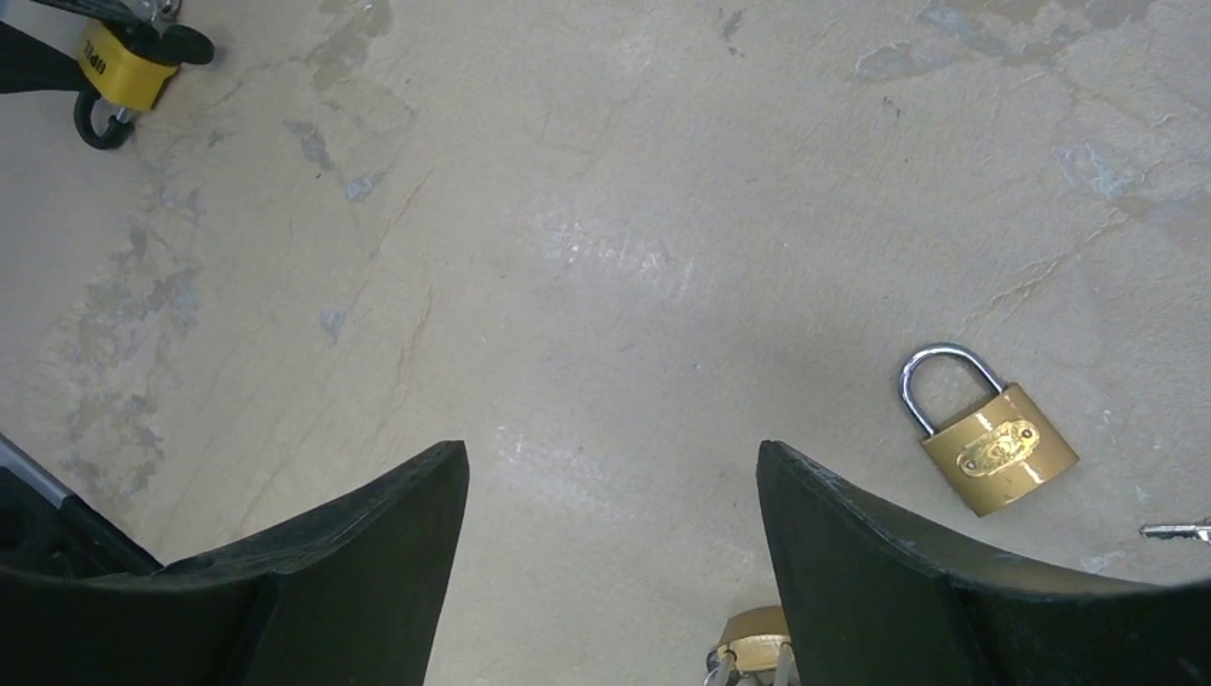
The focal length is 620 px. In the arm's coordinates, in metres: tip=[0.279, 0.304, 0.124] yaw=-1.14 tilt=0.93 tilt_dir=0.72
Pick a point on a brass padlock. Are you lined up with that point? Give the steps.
Brass padlock: at (998, 453)
Where the gripper would land if it went straight down: (708, 433)
Gap right in the picture ~ 0.100 m
Gap up in the picture ~ -0.004 m
Picture right, in the arm's axes = (cos(yaw), sin(yaw)) = (cos(-1.14), sin(-1.14)) = (0.418, -0.909)
Picture up, in the arm's axes = (-sin(yaw), cos(yaw)) = (0.909, 0.418)
Move = gap right * picture right + gap up * picture up = 0.100 * (0.418, -0.909) + (-0.004) * (0.909, 0.418) = (0.038, -0.093) m
Goal = tip + move = (0.279, 0.304) + (0.038, -0.093) = (0.317, 0.211) m
Distance to move = sqrt(0.038**2 + (-0.093)**2) = 0.100 m
Lined up (within 0.02 m)? 0.100 >= 0.02, so no
